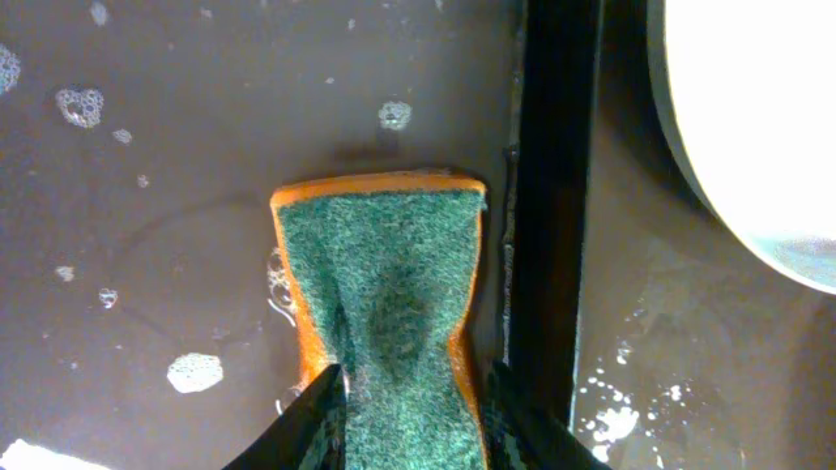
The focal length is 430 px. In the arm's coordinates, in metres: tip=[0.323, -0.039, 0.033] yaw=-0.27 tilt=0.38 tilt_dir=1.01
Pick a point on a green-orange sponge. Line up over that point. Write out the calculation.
Green-orange sponge: pixel (388, 280)
Where the gripper would land: (406, 348)
Error right in the image: about -0.004 m
Error up in the image: about 0.019 m
Image right, in the arm's axes = (cos(yaw), sin(yaw)) = (cos(-0.27), sin(-0.27)) = (0.964, -0.267)
Image up, in the arm's axes = (-sin(yaw), cos(yaw)) = (0.267, 0.964)
Move = error right * image right + error up * image up = -0.004 * (0.964, -0.267) + 0.019 * (0.267, 0.964) = (0.001, 0.019) m
Goal = tip + move = (0.323, -0.039) + (0.001, 0.019) = (0.324, -0.020) m
Distance to move = sqrt(0.001^2 + 0.019^2) = 0.019 m
Lined up already (within 0.02 m)? 0.019 < 0.02, so yes
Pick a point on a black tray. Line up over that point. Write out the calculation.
Black tray: pixel (118, 274)
Where the gripper would land: (406, 348)
Error right in the image: about -0.081 m
Error up in the image: about 0.019 m
Image right, in the arm's axes = (cos(yaw), sin(yaw)) = (cos(-0.27), sin(-0.27)) = (0.964, -0.267)
Image up, in the arm's axes = (-sin(yaw), cos(yaw)) = (0.267, 0.964)
Move = error right * image right + error up * image up = -0.081 * (0.964, -0.267) + 0.019 * (0.267, 0.964) = (-0.073, 0.040) m
Goal = tip + move = (0.323, -0.039) + (-0.073, 0.040) = (0.250, 0.001) m
Distance to move = sqrt((-0.073)^2 + 0.040^2) = 0.083 m
Lined up already (within 0.02 m)? 0.083 >= 0.02, so no
